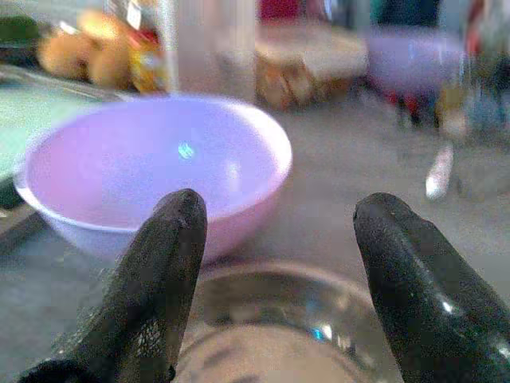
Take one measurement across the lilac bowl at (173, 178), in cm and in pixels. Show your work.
Real size ≈ 12.2 cm
Opposite edges: (18, 174), (283, 181)
Size in pixels = √((283 - 18)² + (181 - 174)²) = 265 px
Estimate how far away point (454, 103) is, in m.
0.35
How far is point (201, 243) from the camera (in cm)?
9.6
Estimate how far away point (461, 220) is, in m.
0.23
